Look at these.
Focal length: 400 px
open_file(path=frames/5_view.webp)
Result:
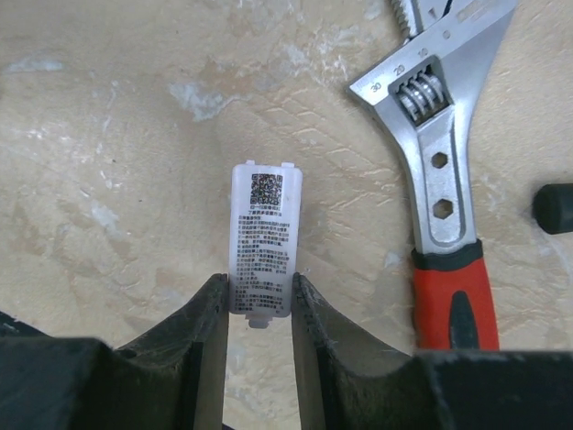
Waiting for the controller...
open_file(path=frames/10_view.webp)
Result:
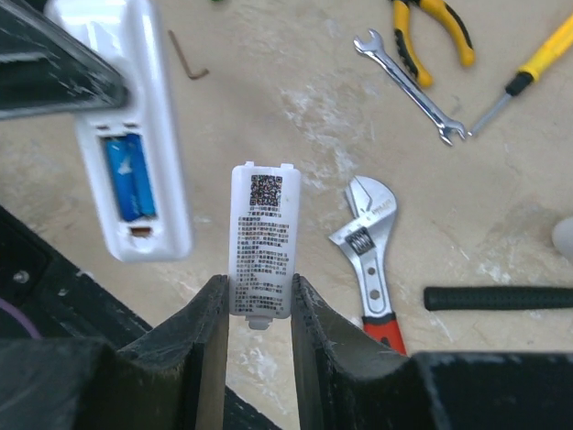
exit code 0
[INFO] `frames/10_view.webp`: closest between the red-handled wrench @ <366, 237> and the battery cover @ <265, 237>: The battery cover.
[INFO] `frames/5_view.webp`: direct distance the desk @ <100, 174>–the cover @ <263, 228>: 3.4in.
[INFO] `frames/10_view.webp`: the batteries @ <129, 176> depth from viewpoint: 7.6in.
